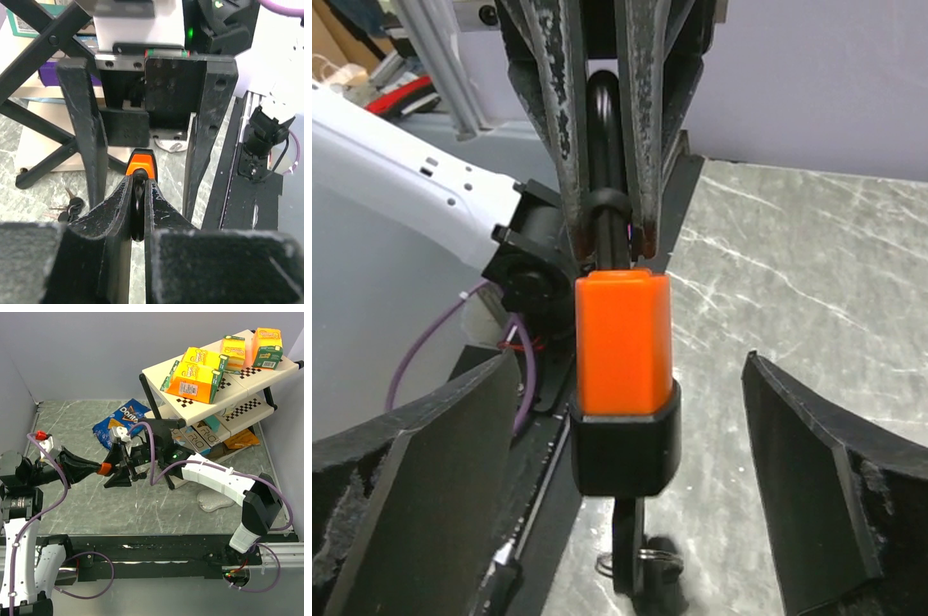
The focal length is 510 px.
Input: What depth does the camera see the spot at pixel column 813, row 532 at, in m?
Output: 0.088
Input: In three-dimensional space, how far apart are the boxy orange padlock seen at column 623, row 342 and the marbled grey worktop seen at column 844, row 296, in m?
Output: 0.438
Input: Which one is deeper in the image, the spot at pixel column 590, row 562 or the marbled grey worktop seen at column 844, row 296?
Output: marbled grey worktop seen at column 844, row 296
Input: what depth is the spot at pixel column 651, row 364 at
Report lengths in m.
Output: 0.092
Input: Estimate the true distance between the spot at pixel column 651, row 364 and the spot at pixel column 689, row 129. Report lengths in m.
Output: 0.592
